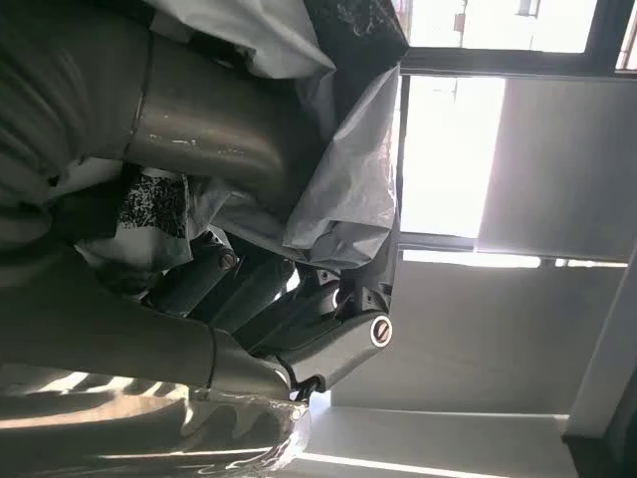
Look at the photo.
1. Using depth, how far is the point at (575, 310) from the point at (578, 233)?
It's about 0.48 meters.
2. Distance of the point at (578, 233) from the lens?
Roughly 2.46 meters from the viewpoint.
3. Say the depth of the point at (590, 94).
Depth: 2.24 meters.
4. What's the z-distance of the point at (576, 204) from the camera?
The point at (576, 204) sits about 2.43 meters away.
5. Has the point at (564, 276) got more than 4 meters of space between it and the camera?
no
